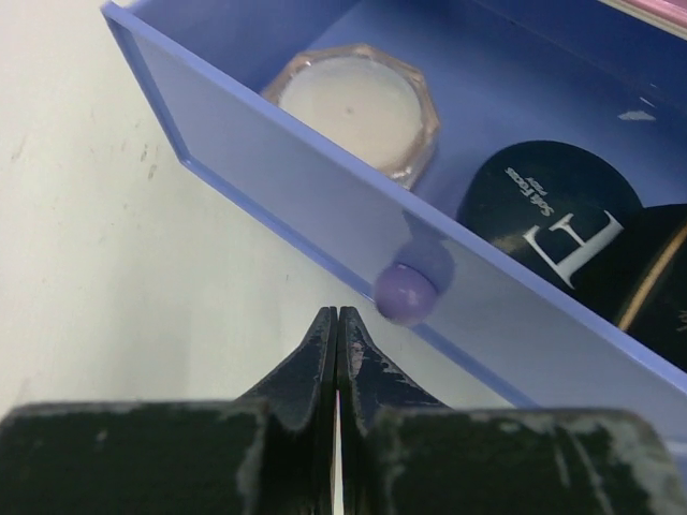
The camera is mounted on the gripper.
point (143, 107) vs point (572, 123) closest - point (572, 123)
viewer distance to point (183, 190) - 287 mm
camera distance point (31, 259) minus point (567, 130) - 46 mm
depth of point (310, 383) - 86 mm
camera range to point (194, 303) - 259 mm
